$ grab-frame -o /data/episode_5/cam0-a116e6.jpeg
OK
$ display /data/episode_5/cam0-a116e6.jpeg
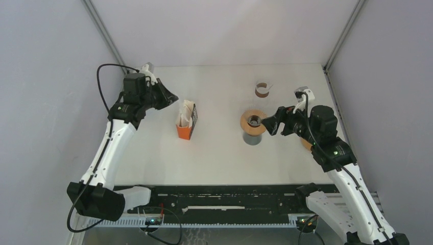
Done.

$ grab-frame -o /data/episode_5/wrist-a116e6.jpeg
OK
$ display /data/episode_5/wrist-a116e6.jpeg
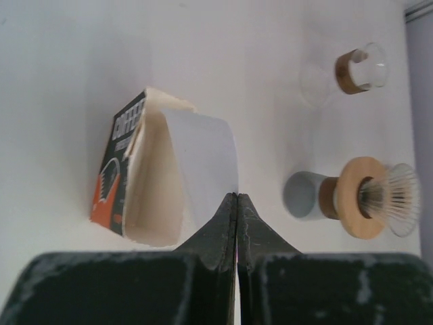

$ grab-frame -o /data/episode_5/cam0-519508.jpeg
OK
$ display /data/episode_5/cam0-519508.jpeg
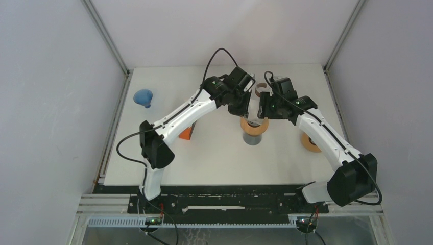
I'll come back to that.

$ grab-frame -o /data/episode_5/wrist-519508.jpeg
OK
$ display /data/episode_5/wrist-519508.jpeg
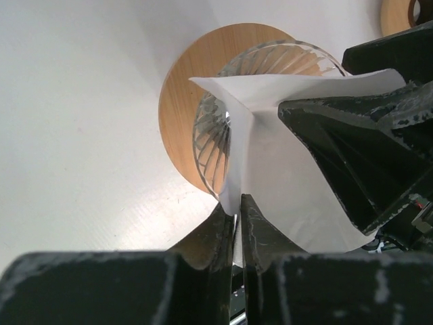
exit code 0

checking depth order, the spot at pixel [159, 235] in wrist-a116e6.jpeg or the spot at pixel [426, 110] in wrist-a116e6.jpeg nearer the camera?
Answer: The nearer one is the spot at pixel [159, 235] in wrist-a116e6.jpeg.
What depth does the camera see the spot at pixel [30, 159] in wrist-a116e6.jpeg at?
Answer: It's 33.6 cm away.
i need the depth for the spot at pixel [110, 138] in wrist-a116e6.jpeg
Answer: Its depth is about 37.3 cm.
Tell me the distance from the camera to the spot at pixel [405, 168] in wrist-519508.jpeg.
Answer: Maybe 10.1 cm.
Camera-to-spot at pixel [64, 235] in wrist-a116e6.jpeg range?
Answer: About 34.7 cm.
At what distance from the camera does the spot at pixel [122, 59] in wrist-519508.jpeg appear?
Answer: The spot at pixel [122, 59] in wrist-519508.jpeg sits about 29.7 cm away.
